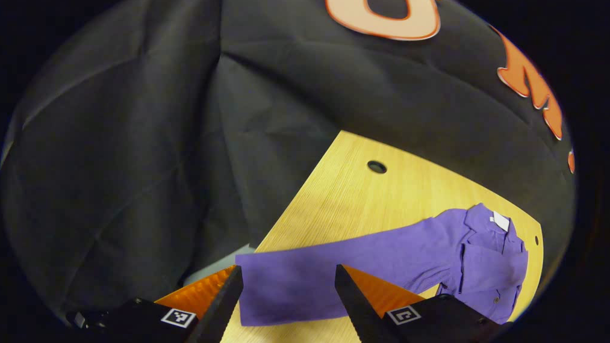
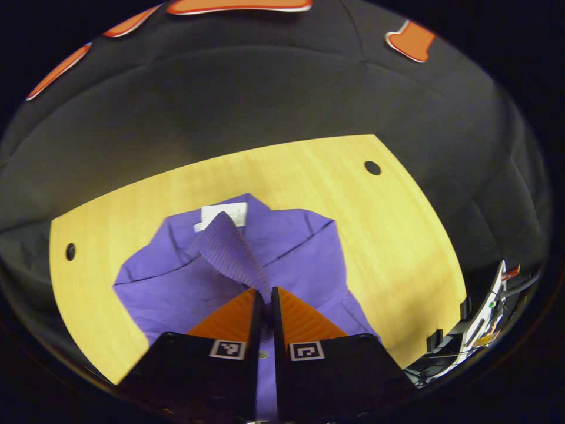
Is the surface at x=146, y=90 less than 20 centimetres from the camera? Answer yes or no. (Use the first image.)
No.
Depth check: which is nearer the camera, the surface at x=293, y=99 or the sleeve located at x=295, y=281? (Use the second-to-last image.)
The sleeve located at x=295, y=281.
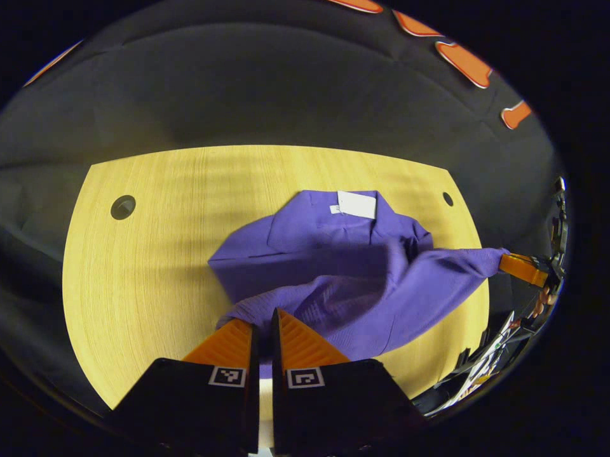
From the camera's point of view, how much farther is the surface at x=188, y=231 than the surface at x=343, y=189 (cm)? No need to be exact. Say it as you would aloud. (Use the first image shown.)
Seventeen centimetres.
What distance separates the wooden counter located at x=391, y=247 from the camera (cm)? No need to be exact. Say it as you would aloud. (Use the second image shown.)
Thirty-eight centimetres.
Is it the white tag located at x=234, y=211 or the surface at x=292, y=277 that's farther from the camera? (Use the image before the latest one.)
The white tag located at x=234, y=211.
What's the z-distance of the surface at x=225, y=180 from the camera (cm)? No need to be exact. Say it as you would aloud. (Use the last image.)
Thirty-four centimetres.
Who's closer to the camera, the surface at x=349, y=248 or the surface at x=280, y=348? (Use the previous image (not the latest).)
The surface at x=280, y=348.
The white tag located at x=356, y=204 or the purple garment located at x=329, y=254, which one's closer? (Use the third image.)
The purple garment.
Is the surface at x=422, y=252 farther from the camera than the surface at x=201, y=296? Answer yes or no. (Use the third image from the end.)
Yes.
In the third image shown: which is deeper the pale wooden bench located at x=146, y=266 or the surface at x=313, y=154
The surface at x=313, y=154.
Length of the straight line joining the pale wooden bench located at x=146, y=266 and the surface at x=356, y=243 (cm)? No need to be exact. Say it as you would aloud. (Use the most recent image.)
Thirty-six centimetres.
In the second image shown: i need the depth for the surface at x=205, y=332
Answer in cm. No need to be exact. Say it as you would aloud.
Seven centimetres.
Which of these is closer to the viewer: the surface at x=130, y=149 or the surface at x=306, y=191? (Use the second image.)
The surface at x=130, y=149.
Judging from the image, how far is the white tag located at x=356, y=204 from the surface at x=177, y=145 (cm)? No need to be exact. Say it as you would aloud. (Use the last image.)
Thirty-eight centimetres.
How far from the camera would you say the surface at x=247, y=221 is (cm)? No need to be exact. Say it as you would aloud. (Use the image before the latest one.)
Thirty-six centimetres.
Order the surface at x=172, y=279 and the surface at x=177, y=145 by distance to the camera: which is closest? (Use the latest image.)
The surface at x=172, y=279.
